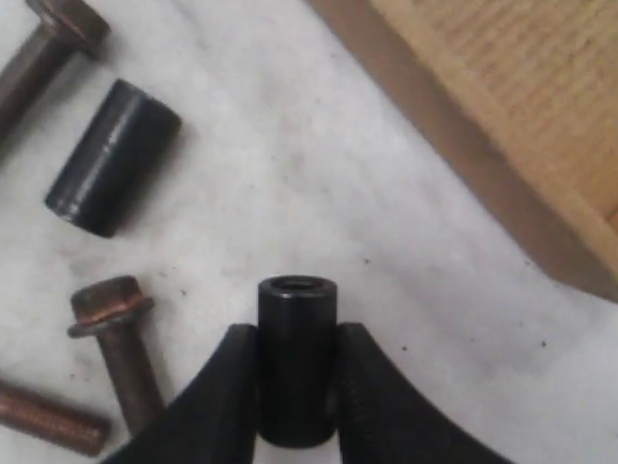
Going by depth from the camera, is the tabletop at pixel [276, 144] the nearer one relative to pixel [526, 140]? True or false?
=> False
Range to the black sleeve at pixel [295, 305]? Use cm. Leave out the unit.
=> 10.4
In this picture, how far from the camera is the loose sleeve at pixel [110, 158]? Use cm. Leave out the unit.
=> 11.6
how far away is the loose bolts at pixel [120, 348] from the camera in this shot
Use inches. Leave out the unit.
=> 4.7
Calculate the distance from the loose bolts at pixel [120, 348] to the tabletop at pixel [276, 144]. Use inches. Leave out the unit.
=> 2.4
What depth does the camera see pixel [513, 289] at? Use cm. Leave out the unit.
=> 14.0
